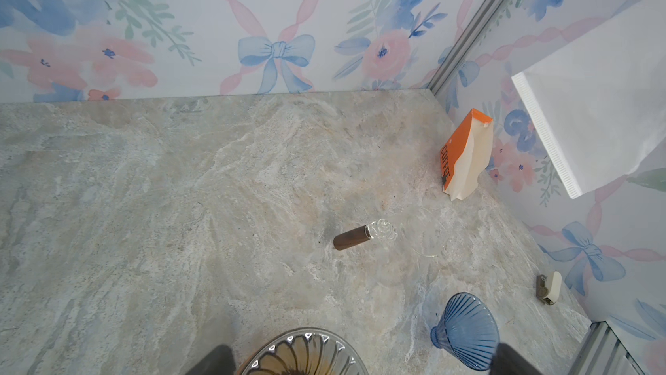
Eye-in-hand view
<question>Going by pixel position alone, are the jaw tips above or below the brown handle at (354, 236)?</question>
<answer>In the 2D image, the jaw tips are below the brown handle at (354, 236).</answer>
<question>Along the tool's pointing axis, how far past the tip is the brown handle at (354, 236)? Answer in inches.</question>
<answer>That'd be 10.1in.</answer>
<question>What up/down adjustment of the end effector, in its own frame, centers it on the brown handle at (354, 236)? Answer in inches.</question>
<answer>It's 4.6in down.</answer>
